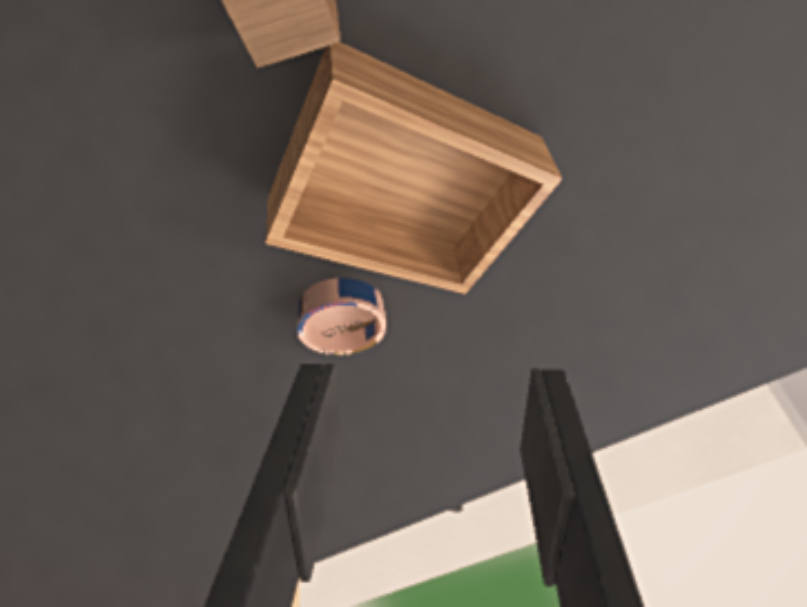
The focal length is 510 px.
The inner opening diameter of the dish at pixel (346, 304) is 46 millimeters.
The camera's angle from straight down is 51 deg.
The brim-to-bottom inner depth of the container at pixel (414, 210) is 27 millimeters.
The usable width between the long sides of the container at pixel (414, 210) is 72 millimeters.
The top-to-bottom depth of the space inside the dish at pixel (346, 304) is 14 millimeters.
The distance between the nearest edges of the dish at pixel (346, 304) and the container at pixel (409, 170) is 40 millimeters.
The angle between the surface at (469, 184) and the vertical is 90 deg.
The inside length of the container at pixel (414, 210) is 96 millimeters.
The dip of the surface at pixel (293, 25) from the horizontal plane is 0 deg.
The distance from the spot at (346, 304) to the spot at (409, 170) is 89 millimeters.
